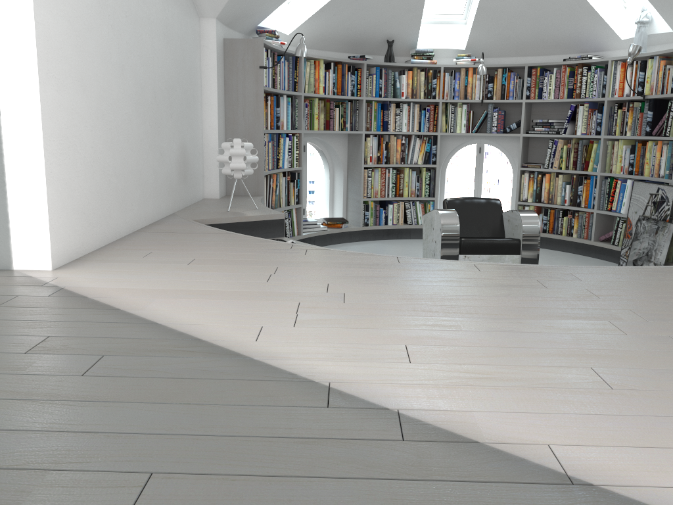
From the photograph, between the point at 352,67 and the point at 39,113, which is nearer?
the point at 39,113

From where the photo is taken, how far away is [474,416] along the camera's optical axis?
4.11 feet

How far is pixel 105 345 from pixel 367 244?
5202mm

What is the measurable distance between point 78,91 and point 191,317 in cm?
140

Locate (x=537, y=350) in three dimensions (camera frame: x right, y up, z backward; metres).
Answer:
(0.56, -0.32, -1.64)

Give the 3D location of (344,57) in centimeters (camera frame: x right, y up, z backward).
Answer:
(9, 206, -675)

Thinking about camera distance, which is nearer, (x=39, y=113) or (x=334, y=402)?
(x=334, y=402)

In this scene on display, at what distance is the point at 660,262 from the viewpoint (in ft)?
16.9

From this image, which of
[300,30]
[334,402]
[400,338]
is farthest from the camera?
[300,30]

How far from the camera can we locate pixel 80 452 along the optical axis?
1089mm

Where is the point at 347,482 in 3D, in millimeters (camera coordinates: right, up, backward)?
(19, -428, -1010)

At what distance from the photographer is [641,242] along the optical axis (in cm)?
541

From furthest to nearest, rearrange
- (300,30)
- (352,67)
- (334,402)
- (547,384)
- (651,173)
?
1. (352,67)
2. (300,30)
3. (651,173)
4. (547,384)
5. (334,402)

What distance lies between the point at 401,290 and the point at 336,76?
4602 mm

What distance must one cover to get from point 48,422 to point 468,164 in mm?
31314

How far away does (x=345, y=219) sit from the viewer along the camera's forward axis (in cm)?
684

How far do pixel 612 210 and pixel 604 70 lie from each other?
4.71ft

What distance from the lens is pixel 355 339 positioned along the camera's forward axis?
1698mm

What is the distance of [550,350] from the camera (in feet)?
5.37

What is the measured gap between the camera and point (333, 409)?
127 cm

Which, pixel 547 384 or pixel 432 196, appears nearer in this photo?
pixel 547 384

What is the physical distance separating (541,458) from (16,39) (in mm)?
2342

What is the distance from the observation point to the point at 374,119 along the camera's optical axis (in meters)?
6.76
